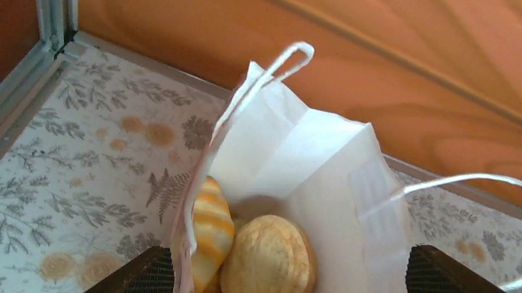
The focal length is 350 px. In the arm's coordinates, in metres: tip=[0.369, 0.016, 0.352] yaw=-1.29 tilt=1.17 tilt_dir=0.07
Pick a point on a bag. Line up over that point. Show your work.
Bag: at (297, 148)
Where the gripper would land: below the image
Error right in the image ≈ 0.072 m
Error up in the image ≈ 0.150 m
Image right, in the arm's axes = (cos(yaw), sin(yaw)) = (cos(-1.29), sin(-1.29)) = (0.277, -0.961)
Image up, in the arm's axes = (-sin(yaw), cos(yaw)) = (0.961, 0.277)
Move = error right × image right + error up × image up = 0.072 × (0.277, -0.961) + 0.150 × (0.961, 0.277) = (0.164, -0.028) m
Goal = tip + move = (0.369, 0.016) + (0.164, -0.028) = (0.533, -0.012) m
Distance to move = √(0.164² + (-0.028)²) = 0.166 m
Lined up before the move (within 0.02 m)? 0.166 ≥ 0.02, so no
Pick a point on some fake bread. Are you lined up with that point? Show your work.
Fake bread: at (266, 269)
Where the gripper would land: below the image
Error right in the image ≈ 0.072 m
Error up in the image ≈ 0.063 m
Image right, in the arm's axes = (cos(yaw), sin(yaw)) = (cos(-1.29), sin(-1.29)) = (0.277, -0.961)
Image up, in the arm's axes = (-sin(yaw), cos(yaw)) = (0.961, 0.277)
Move = error right × image right + error up × image up = 0.072 × (0.277, -0.961) + 0.063 × (0.961, 0.277) = (0.080, -0.052) m
Goal = tip + move = (0.369, 0.016) + (0.080, -0.052) = (0.449, -0.036) m
Distance to move = √(0.080² + (-0.052)²) = 0.095 m
Lined up (within 0.02 m)? 0.095 ≥ 0.02, so no
